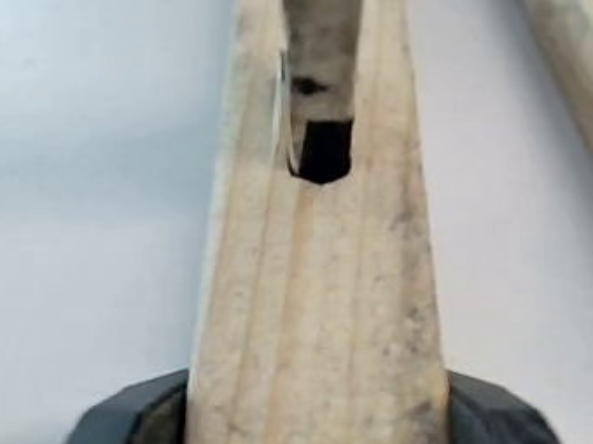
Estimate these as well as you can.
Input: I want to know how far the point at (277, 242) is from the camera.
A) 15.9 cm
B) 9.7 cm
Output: B
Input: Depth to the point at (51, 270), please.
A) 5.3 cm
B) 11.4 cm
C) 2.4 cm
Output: B
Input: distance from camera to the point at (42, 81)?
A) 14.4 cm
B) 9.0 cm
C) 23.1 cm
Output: A
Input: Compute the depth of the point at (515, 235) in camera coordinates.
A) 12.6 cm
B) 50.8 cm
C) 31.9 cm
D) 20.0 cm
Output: A
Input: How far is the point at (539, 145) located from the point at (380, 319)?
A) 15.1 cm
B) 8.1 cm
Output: B
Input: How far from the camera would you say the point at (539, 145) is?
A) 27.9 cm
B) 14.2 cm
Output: B
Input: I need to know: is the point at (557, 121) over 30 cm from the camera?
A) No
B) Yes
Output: A
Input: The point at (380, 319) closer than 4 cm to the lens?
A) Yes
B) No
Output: B
